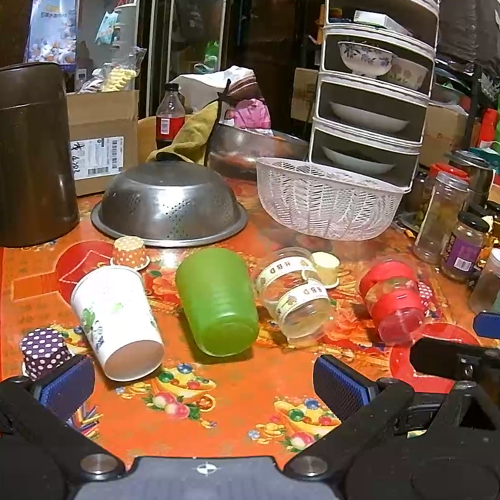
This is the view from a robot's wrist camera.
Operator: Which side edge of the image, right or left, would the white paper cup seen at <108, 301> reach if pushed sideways along the longest route out? Format: JSON
Robot: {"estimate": "right"}
Operator: Suppose someone at the camera is told the white paper cup seen at <108, 301> is leftward of the green plastic cup seen at <212, 279>. Were they told the truth? Format: JSON
Robot: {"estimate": "yes"}
